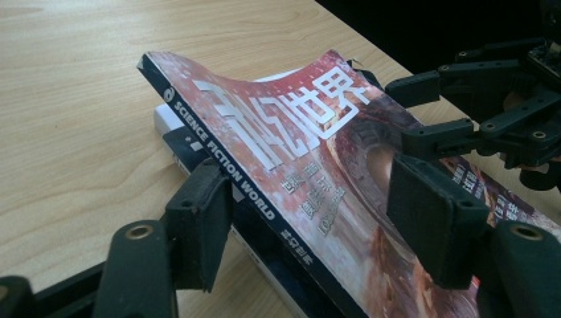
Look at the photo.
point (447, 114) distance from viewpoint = 330 mm
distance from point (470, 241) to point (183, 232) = 68 mm
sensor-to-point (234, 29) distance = 282 mm
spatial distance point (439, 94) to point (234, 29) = 196 mm
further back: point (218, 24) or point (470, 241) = Point (218, 24)
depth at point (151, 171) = 162 mm
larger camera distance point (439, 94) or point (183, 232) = Point (439, 94)
